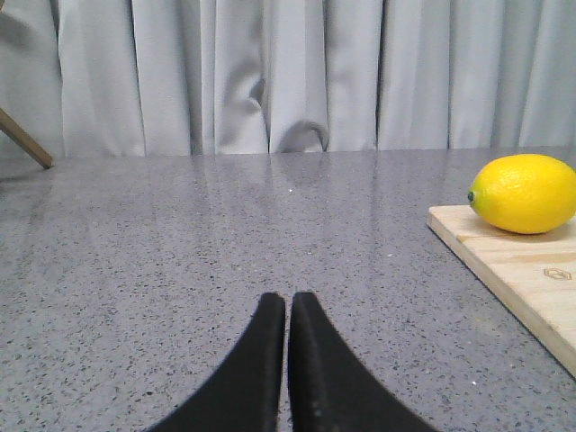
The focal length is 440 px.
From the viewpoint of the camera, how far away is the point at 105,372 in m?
0.243

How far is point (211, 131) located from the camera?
28.58 inches

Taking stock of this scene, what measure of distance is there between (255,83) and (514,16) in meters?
0.417

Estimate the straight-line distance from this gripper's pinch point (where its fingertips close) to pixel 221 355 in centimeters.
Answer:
15.4

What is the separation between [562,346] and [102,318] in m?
0.272

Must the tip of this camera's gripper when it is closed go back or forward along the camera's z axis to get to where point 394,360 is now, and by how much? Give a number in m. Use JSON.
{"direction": "forward", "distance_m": 0.131}

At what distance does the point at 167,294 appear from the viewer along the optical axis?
0.317 metres

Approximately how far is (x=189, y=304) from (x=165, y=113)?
1.526 ft

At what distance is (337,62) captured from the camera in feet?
2.317

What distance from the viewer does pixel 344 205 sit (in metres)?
0.488

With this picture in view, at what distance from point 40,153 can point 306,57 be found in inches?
16.07

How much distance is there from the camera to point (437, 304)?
0.298 metres

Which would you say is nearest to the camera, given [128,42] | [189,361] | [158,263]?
[189,361]

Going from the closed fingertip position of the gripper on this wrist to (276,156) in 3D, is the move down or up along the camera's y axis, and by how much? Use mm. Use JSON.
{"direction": "up", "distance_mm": 101}

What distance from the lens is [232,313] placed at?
0.292 metres

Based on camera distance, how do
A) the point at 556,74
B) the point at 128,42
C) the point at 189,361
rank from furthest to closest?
the point at 556,74 > the point at 128,42 > the point at 189,361

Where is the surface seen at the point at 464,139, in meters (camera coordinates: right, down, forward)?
(0.294, -0.097, 0.745)

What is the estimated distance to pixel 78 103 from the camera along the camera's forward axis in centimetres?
68.3

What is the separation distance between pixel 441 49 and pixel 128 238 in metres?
0.547

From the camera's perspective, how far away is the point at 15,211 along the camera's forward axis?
1.589 ft

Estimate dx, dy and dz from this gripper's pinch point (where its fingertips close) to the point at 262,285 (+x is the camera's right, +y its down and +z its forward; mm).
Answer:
(-19, 31, 209)

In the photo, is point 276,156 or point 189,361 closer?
point 189,361

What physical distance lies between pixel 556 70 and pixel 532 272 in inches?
21.52

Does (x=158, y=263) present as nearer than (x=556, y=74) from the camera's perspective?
Yes

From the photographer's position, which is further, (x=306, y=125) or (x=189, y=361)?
(x=306, y=125)

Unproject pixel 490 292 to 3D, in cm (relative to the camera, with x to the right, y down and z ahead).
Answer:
(14.1, 6.6, 31.2)

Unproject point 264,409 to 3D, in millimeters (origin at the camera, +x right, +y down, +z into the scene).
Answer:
(-4, 31, 66)
